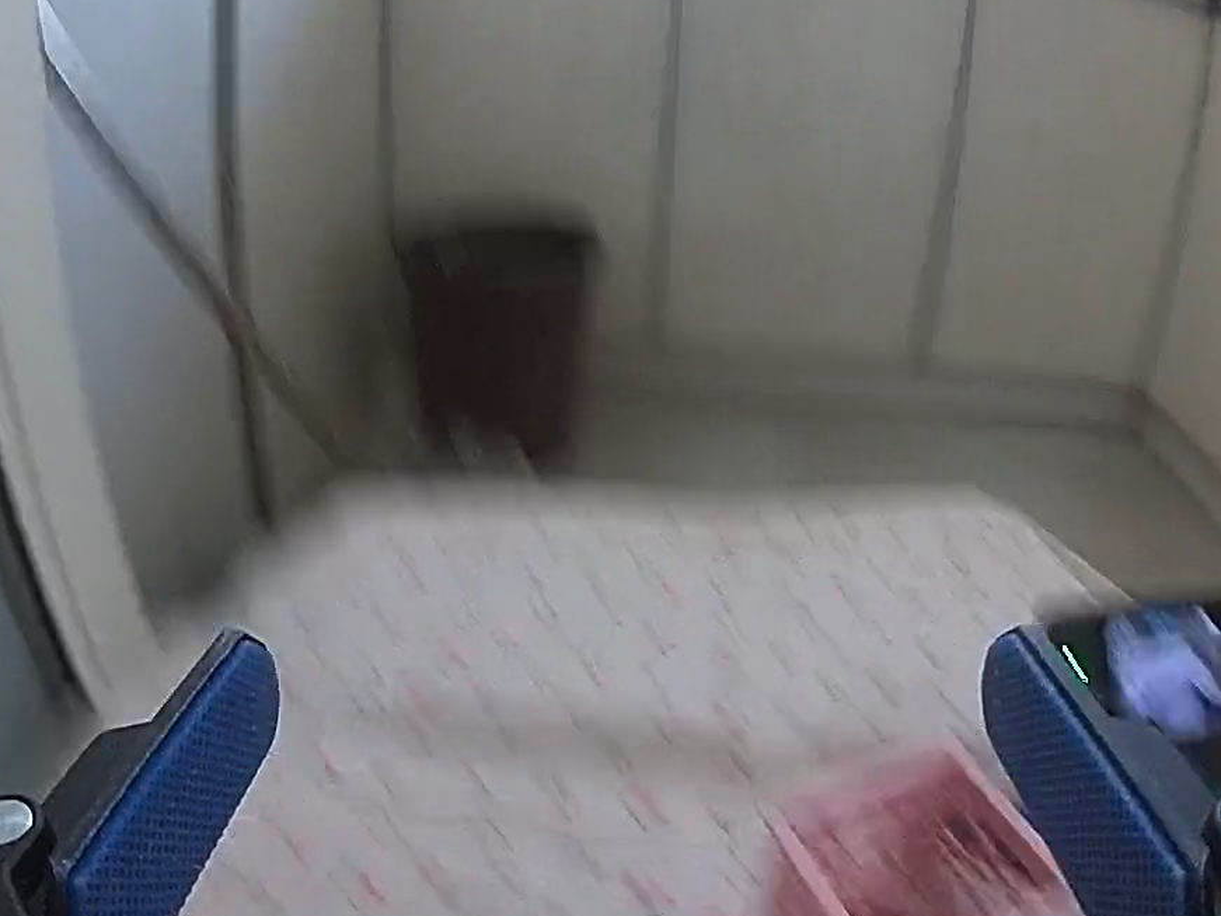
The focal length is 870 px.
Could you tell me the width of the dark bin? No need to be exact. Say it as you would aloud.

two hundred one millimetres

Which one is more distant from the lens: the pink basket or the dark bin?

the dark bin

